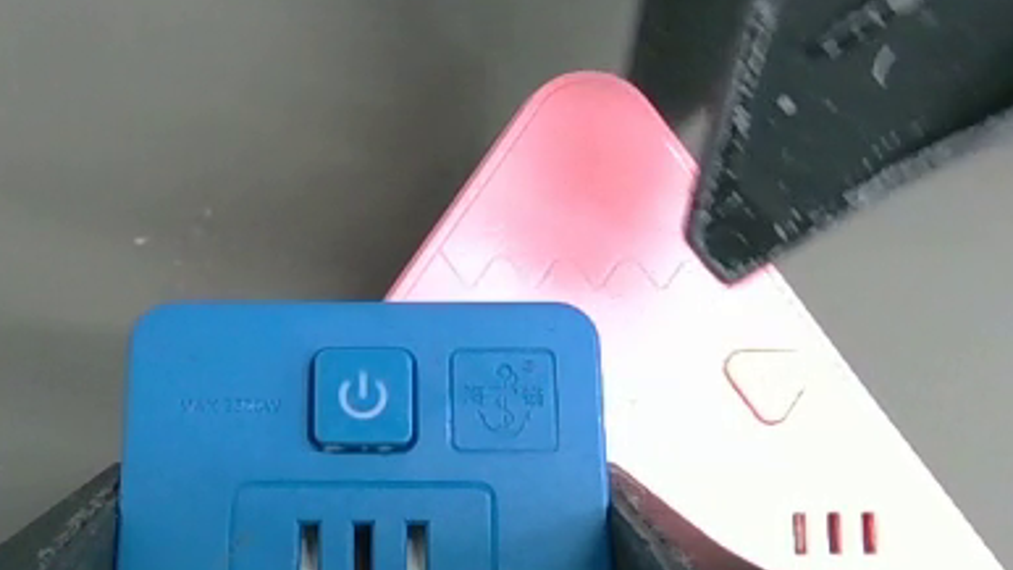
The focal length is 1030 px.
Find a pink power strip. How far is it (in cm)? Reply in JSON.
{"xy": [738, 411], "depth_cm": 18.2}
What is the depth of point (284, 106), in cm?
22.6
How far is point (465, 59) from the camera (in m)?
0.238
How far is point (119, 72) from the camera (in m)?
0.218
